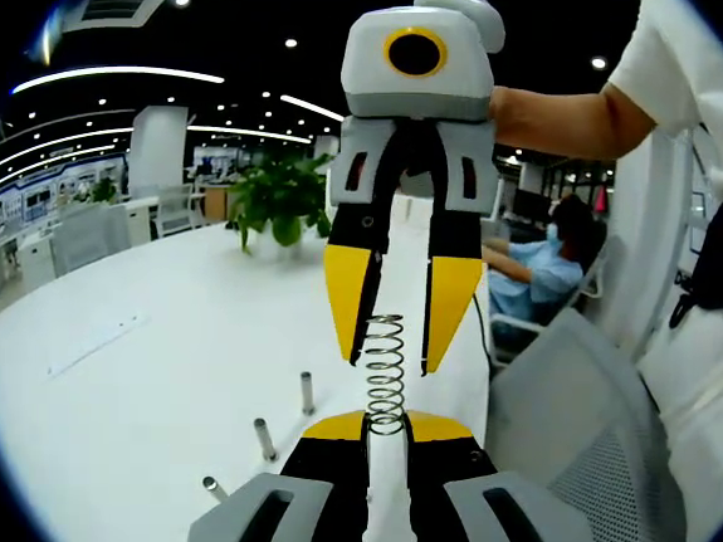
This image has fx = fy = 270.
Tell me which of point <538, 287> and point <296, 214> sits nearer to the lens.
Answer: point <296, 214>
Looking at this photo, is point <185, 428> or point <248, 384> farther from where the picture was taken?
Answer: point <248, 384>
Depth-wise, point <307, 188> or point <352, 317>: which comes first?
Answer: point <352, 317>
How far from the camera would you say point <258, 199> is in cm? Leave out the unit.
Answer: 63.9
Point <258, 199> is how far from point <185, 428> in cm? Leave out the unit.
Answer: 56.0
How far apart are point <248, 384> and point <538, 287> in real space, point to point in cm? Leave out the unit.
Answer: 104.5
